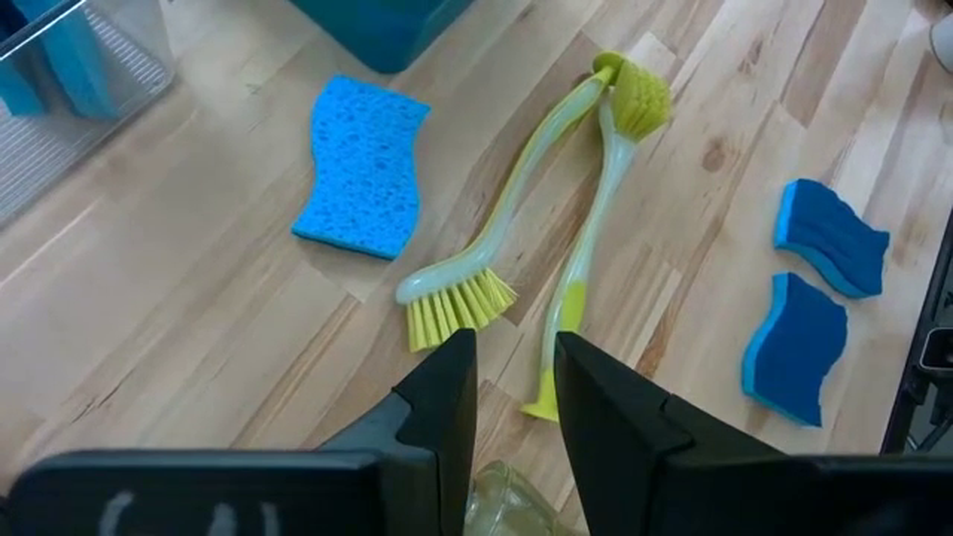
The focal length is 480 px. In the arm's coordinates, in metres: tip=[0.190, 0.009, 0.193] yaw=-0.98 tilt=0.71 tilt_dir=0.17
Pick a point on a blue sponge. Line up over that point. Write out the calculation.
Blue sponge: pixel (362, 168)
Where the gripper would land: (388, 393)
Gap right in the image: about -0.027 m
Gap up in the image: about 0.130 m
Image right, in the arm's axes = (cos(yaw), sin(yaw)) = (cos(-0.98), sin(-0.98)) = (0.557, -0.830)
Image up, in the arm's axes = (-sin(yaw), cos(yaw)) = (0.830, 0.557)
Move = gap right * image right + gap up * image up = -0.027 * (0.557, -0.830) + 0.130 * (0.830, 0.557) = (0.093, 0.095) m
Target = tip + move = (0.190, 0.009) + (0.093, 0.095) = (0.283, 0.104) m
Distance to move = sqrt(0.093^2 + 0.095^2) = 0.133 m
Lined up already (within 0.02 m)? 0.133 >= 0.02, so no
